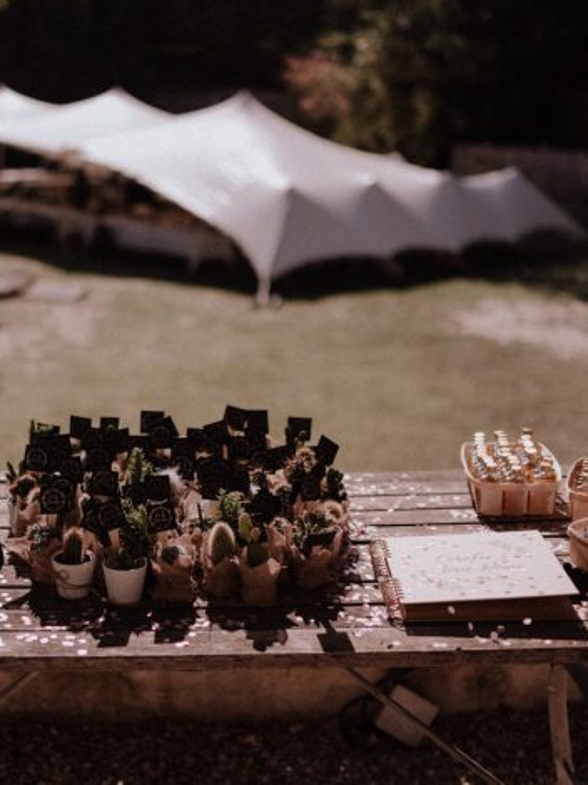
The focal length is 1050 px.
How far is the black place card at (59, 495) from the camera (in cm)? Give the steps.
Endpoints: (57, 475), (57, 514)
True size ≈ 12.4 cm
Size in pixels = 514 - 475 = 39 px
Depth = focal length * true size / size in pixels = 1050 * 12.4 / 39 = 333.8 cm
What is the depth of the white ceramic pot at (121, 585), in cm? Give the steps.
Endpoints: (102, 575), (146, 575)
True size ≈ 13.1 cm
Size in pixels = 146 - 102 = 44 px
Depth = focal length * true size / size in pixels = 1050 * 13.1 / 44 = 312.6 cm
